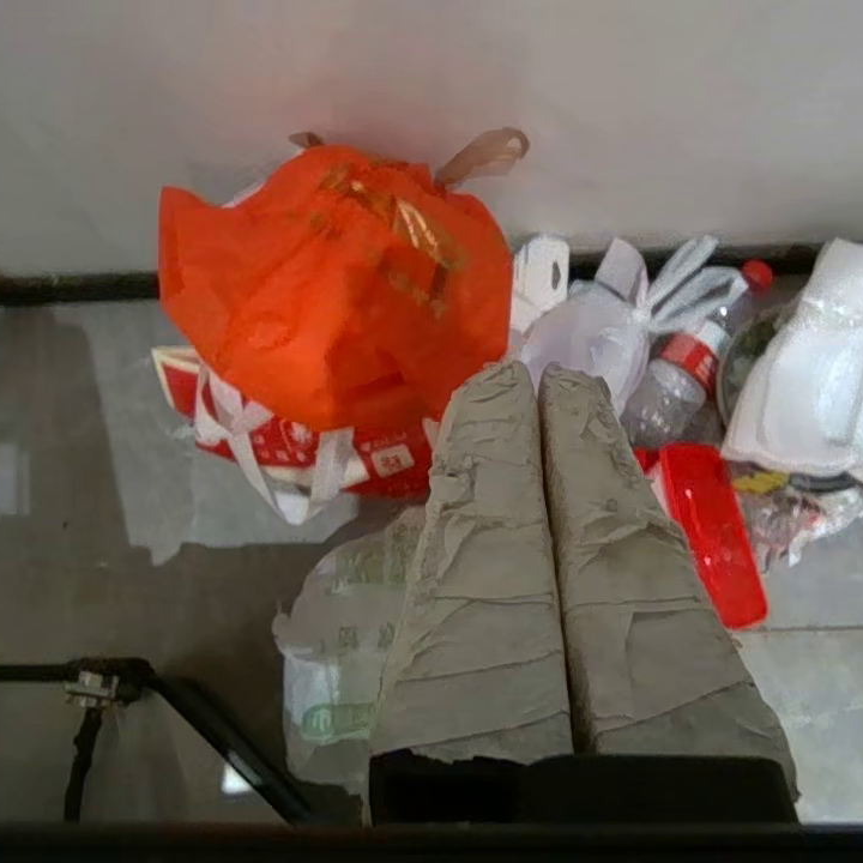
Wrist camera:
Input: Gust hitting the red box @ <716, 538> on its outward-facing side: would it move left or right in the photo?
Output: left
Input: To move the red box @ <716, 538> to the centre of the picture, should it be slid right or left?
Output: left
